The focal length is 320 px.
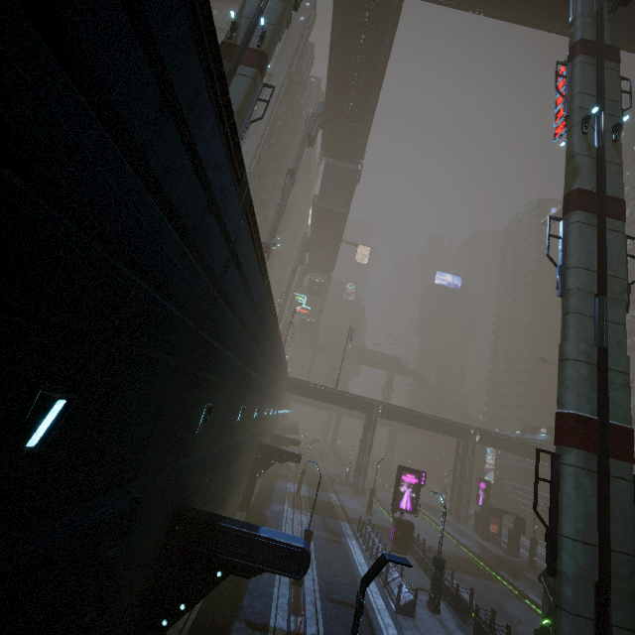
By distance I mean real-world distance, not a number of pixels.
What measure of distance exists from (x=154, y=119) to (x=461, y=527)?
48.6 meters

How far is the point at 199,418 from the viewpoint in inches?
349

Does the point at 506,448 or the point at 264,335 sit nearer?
the point at 264,335

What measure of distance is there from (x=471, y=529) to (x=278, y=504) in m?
26.6

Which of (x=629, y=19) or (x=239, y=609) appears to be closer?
(x=239, y=609)

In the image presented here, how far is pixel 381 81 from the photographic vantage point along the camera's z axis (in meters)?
33.1

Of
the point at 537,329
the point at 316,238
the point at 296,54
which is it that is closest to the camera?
the point at 296,54

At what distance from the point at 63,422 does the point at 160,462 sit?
3.77 meters

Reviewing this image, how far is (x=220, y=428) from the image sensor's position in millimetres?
11789

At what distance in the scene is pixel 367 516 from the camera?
3198 cm

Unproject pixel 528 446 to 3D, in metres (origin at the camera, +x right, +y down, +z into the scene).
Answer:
(28.64, 17.59, 43.12)

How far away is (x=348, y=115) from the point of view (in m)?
36.8

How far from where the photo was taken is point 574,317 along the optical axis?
1130cm

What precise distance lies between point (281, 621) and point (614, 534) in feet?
40.4

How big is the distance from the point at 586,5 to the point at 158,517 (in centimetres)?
2838

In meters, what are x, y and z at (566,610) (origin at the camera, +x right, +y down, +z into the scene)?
(6.90, 8.15, 8.82)

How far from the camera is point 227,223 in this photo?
6.50m

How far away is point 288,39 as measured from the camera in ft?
136

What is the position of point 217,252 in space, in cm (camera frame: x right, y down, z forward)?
(-200, -131, 638)

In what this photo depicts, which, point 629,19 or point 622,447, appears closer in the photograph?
point 622,447

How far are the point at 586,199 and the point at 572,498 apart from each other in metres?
11.0

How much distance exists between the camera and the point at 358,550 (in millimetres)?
22547

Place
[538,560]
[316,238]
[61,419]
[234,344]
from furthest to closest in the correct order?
1. [316,238]
2. [538,560]
3. [234,344]
4. [61,419]
